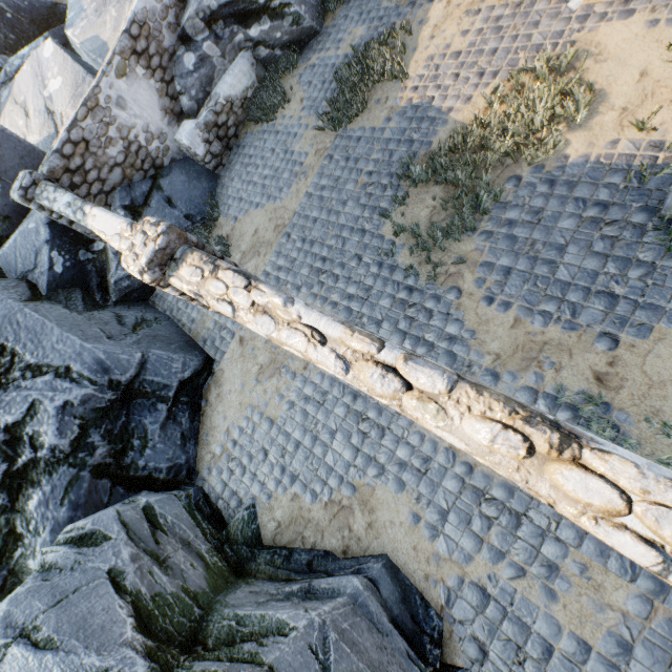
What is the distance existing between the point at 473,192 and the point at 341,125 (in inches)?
148

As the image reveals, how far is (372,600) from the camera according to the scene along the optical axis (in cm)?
412

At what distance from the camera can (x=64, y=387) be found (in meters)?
5.65

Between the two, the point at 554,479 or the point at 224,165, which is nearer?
the point at 554,479

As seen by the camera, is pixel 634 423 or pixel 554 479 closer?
pixel 554 479

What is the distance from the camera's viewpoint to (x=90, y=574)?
4035 millimetres

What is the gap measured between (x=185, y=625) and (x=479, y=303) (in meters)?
5.59

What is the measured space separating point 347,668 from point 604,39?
9.19 meters

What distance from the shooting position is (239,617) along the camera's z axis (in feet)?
12.9

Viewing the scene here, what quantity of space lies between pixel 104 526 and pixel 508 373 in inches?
232

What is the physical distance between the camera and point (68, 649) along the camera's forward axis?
338cm

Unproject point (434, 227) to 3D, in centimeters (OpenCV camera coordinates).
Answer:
(168, -186, 576)

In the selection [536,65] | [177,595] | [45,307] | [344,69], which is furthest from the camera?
[344,69]

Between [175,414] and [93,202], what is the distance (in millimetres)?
5629

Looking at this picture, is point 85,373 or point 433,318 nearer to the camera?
point 433,318

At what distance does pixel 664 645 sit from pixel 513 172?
6005mm

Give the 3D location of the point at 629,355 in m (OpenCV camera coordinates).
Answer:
(3.52, 0.23, 4.03)

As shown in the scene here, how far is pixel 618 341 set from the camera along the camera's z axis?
411 centimetres

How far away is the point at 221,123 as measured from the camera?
29.9 ft

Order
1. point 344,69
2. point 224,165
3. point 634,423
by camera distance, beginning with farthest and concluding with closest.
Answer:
point 224,165 > point 344,69 > point 634,423

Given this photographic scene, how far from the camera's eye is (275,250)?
24.7 ft

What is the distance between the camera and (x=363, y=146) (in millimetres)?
7109

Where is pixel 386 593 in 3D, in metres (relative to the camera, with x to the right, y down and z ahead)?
(0.65, 3.28, 4.27)
